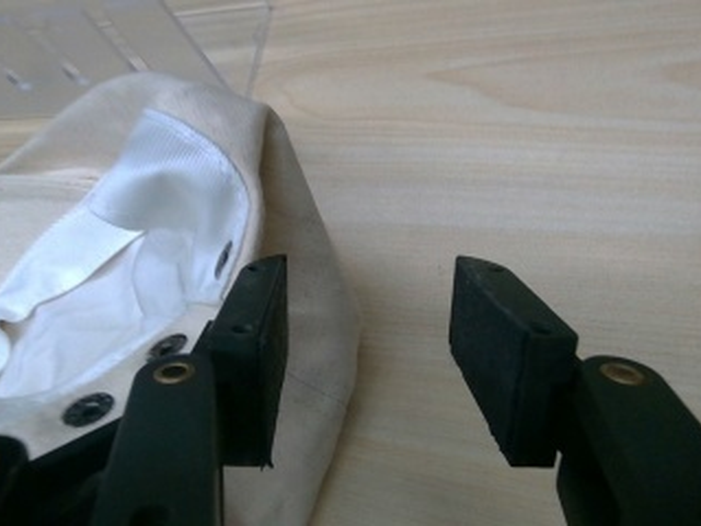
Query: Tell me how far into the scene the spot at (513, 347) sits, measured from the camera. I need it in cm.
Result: 7.4 centimeters.
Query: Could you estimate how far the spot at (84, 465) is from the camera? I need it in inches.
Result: That's 2.4 inches.
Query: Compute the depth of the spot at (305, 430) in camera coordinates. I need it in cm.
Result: I'd say 14.2 centimeters.
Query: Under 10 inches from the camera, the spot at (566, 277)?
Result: yes
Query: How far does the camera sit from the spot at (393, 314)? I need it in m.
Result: Approximately 0.178 meters.
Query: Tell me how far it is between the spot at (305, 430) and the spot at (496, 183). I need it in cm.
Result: I get 11.3 centimeters.
